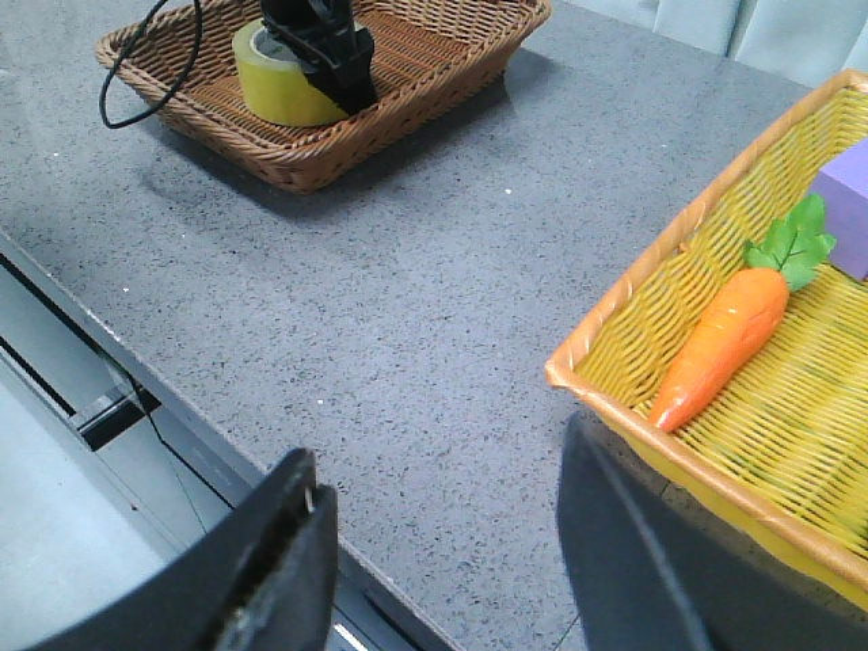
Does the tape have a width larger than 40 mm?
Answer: yes
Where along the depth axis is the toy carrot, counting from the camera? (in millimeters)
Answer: 385 mm or so.
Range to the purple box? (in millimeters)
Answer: That's 424 mm.
